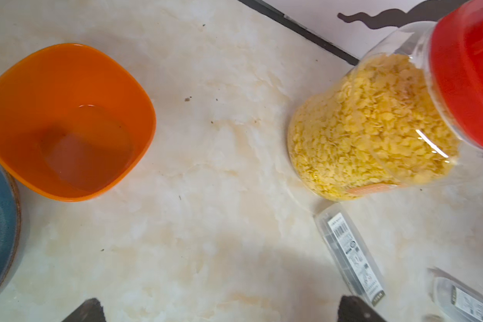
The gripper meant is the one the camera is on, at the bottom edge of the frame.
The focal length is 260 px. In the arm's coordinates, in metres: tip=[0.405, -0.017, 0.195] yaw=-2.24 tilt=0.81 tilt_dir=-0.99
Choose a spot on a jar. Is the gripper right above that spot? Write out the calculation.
Jar: pixel (454, 96)
Where the gripper would land: (161, 276)
Gap right in the image ≈ 0.169 m
Gap up in the image ≈ 0.117 m
Image right, in the arm's axes = (cos(yaw), sin(yaw)) = (cos(-2.24), sin(-2.24)) = (-0.620, -0.784)
Image up, in the arm's axes = (-sin(yaw), cos(yaw)) = (0.784, -0.620)
Move = gap right × image right + gap up × image up = 0.169 × (-0.620, -0.784) + 0.117 × (0.784, -0.620) = (-0.013, -0.205) m
Target = tip + move = (0.405, -0.017) + (-0.013, -0.205) = (0.392, -0.222) m
Length of the move = √((-0.013)² + (-0.205)²) = 0.205 m
Lined up (within 0.02 m)? 0.205 ≥ 0.02, so no
